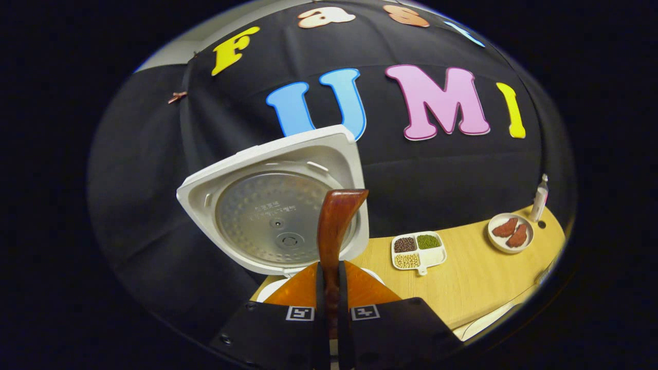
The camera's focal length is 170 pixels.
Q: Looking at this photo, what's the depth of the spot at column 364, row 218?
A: The distance from the camera to the spot at column 364, row 218 is 20.5 cm.
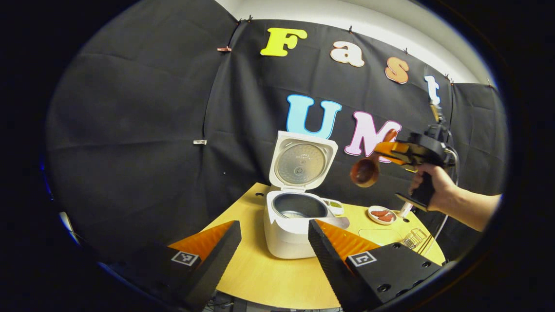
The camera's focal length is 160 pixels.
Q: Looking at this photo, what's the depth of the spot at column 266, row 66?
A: The distance from the camera to the spot at column 266, row 66 is 83.0 cm.
